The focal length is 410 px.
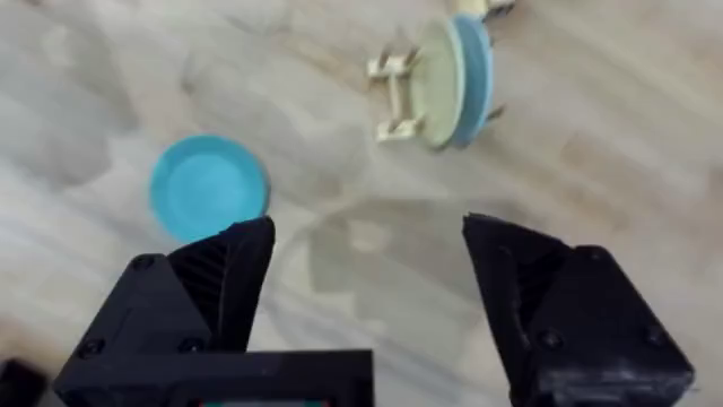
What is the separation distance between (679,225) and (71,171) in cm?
64.9

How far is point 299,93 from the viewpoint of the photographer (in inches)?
16.99

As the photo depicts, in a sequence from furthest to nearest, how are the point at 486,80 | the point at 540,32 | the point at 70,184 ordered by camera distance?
1. the point at 540,32
2. the point at 70,184
3. the point at 486,80

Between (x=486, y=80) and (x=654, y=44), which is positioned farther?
(x=654, y=44)

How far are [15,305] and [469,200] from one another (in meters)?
0.474

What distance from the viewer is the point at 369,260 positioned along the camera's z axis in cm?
43.5

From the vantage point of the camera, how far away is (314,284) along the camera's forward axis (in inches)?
16.99

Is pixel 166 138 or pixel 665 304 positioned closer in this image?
pixel 166 138

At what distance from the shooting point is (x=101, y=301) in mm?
419

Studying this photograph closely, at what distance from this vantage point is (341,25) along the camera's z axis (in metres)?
0.435

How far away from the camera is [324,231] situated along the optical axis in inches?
17.02

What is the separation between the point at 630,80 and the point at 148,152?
1.719 feet

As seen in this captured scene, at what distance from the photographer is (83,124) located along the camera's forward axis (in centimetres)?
41.6

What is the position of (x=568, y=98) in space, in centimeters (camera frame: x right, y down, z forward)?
(22.2, -10.8, 45.3)

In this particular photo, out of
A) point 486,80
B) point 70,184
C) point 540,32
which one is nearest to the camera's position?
point 486,80

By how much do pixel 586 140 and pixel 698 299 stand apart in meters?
0.217

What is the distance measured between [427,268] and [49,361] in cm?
39.5

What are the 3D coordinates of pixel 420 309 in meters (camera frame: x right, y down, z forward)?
(0.057, 0.119, 0.438)

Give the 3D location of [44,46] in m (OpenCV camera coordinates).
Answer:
(-0.322, -0.151, 0.413)

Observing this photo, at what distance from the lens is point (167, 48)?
422 millimetres

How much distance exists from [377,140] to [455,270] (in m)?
0.161

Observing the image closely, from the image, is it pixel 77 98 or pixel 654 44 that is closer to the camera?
pixel 77 98

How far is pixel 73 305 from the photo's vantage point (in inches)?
16.41
